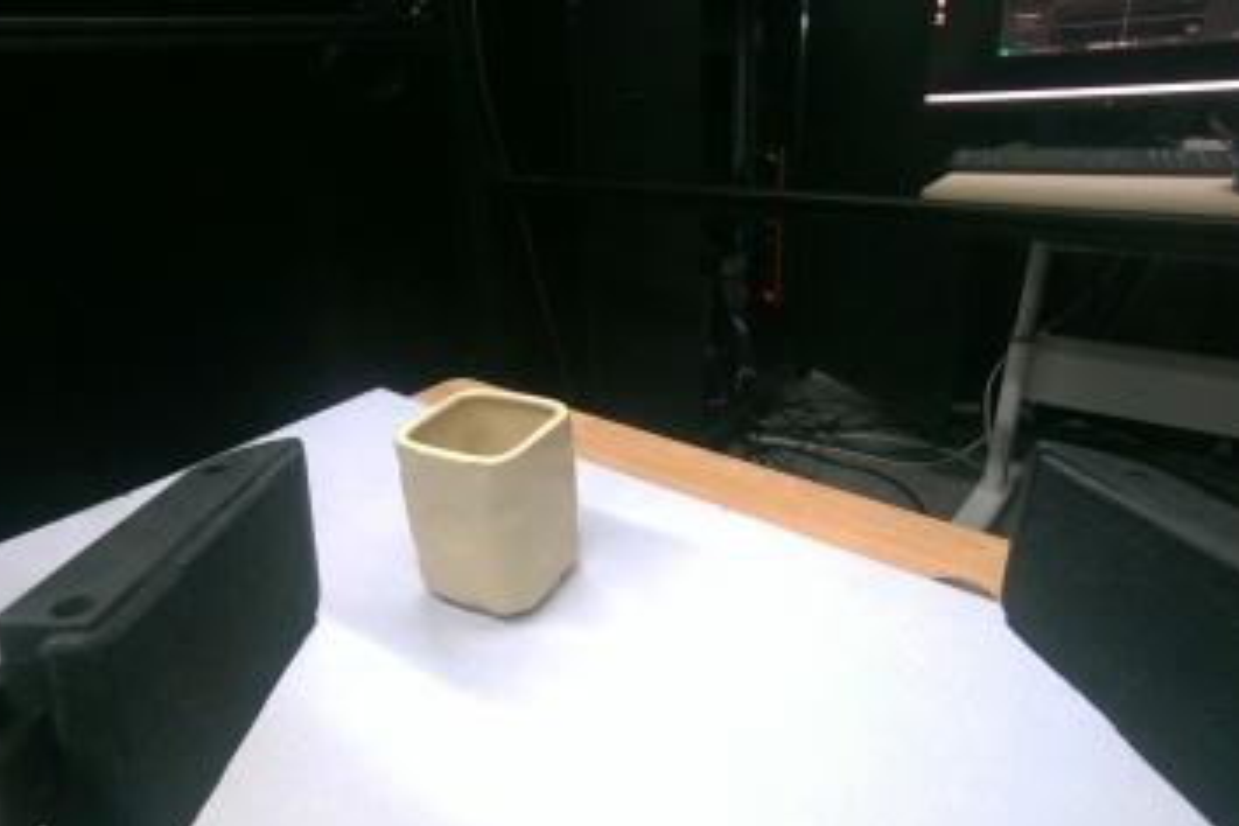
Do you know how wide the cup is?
9.6cm

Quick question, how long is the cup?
13.4cm

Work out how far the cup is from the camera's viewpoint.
40.8cm

